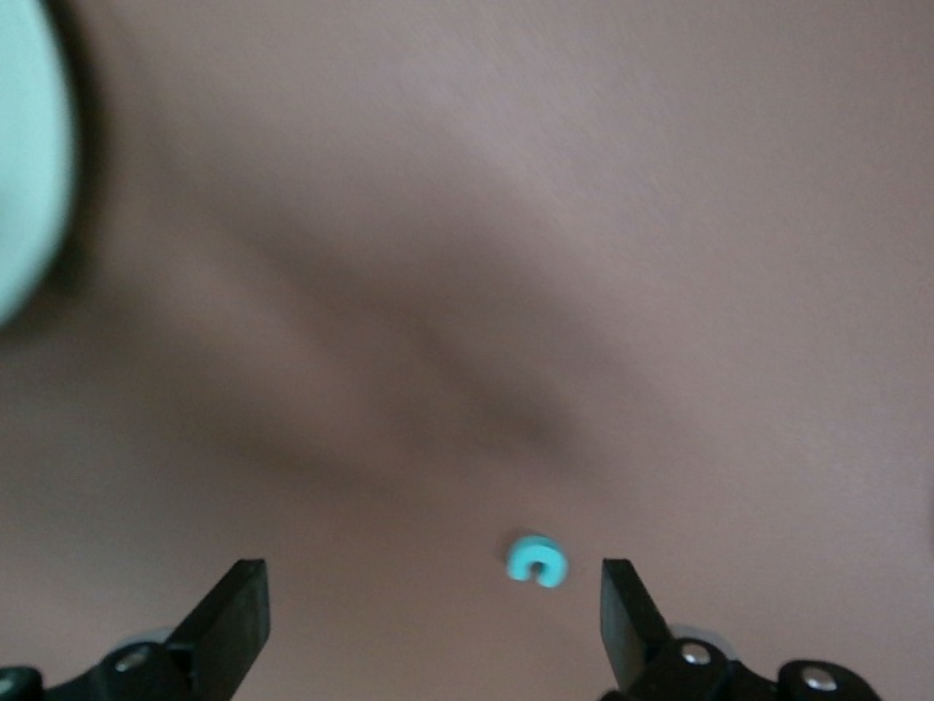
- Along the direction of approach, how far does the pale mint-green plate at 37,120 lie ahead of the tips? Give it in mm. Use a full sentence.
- The fingertips would draw even with the pale mint-green plate at 37,120 after a forward move of 45 mm.
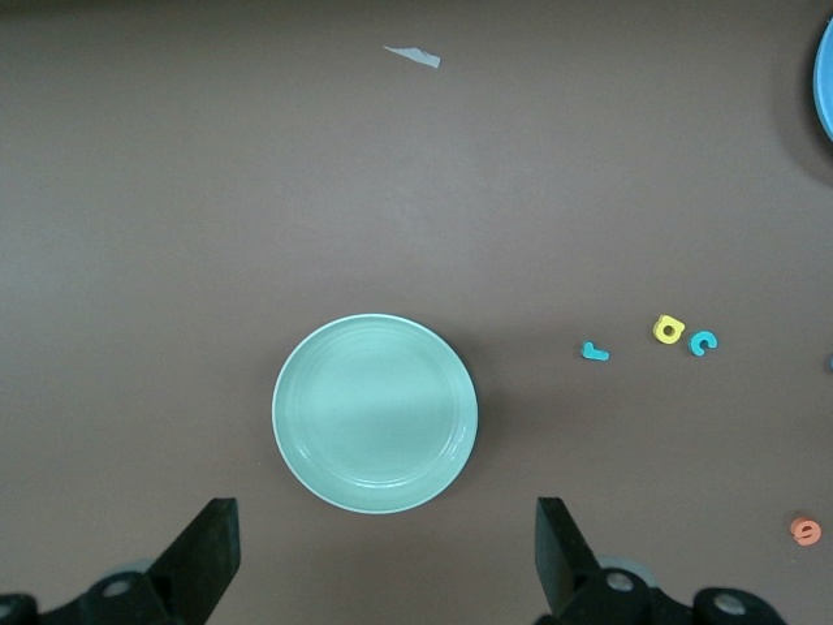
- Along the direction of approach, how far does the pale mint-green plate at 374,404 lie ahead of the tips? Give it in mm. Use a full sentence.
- The fingertips would draw even with the pale mint-green plate at 374,404 after a forward move of 334 mm.
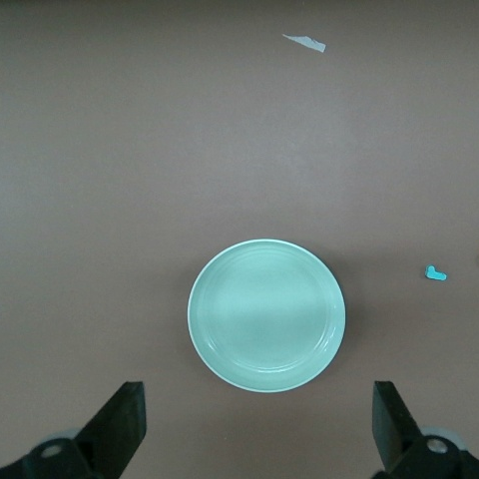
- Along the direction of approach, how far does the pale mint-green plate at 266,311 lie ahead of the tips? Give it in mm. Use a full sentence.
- The fingertips would draw even with the pale mint-green plate at 266,311 after a forward move of 334 mm.
